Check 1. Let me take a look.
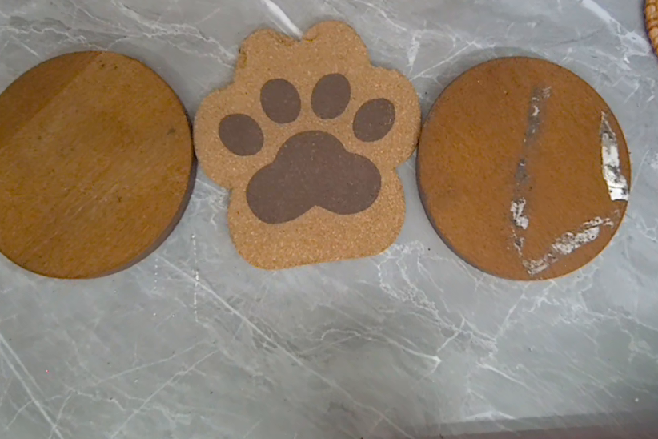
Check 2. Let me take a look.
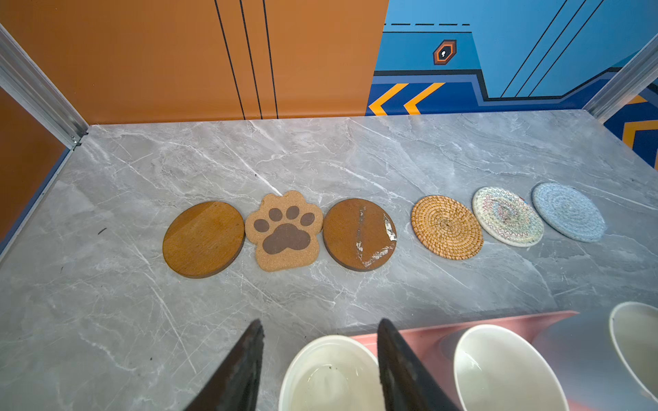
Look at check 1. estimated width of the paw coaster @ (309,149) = 11.4 cm.
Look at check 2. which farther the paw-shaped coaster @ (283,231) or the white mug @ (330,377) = The paw-shaped coaster.
